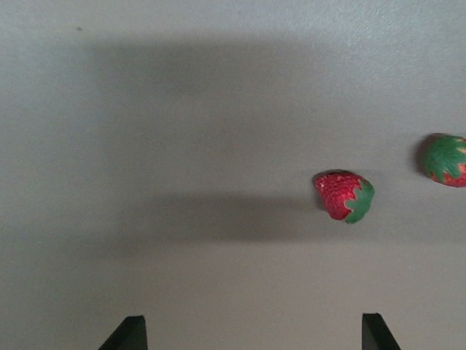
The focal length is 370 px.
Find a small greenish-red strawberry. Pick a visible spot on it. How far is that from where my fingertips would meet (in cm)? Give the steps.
Where the fingertips would meet: at (254, 321), depth ≈ 16.4 cm
Small greenish-red strawberry: at (347, 194), depth ≈ 21.5 cm
Ahead = object depth - fingertip depth = 21.5 - 16.4 = 5.1 cm
Right of the fingertips ≈ 5.1 cm
Down from the fingertips ≈ -5.5 cm
Distance = sqrt(ahead^2 + right^2 + down^2) = sqrt(5.1^2 + 5.1^2 + (-5.5)^2) = 9.1 cm
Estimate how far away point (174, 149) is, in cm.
23.4
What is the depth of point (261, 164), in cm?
23.6
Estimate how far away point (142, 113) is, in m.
0.226
